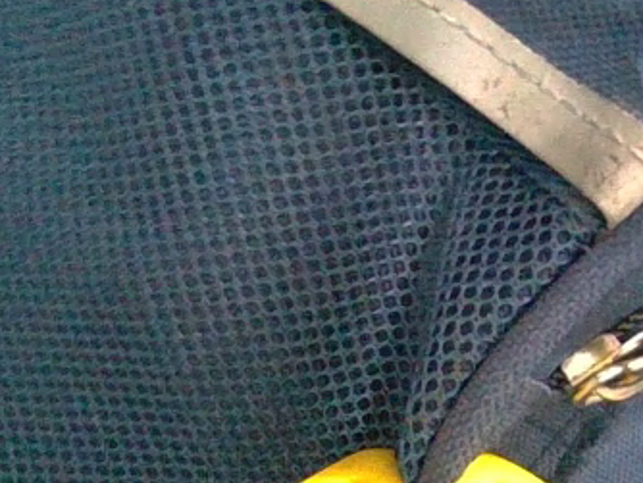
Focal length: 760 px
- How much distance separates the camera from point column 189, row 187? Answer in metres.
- Around 0.099 m.
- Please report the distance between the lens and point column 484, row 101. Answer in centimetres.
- It's 8.5 cm away.
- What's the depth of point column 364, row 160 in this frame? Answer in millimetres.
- Looks like 94 mm.
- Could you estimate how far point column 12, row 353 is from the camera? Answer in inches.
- It's roughly 4.2 in from the lens.
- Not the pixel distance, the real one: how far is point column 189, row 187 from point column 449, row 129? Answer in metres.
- Around 0.034 m, point to point.
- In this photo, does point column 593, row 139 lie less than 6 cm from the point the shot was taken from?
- No.
